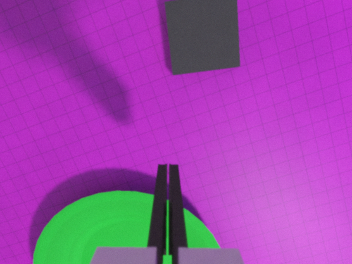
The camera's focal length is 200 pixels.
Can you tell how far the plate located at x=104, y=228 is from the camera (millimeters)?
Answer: 169 millimeters
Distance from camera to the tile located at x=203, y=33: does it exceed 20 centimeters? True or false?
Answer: false
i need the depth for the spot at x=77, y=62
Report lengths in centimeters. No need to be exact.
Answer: 14 centimeters
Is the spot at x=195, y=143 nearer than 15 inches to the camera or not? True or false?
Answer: true
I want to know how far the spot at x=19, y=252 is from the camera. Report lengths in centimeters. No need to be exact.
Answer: 18 centimeters
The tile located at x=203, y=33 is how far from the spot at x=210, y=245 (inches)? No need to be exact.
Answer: 6 inches
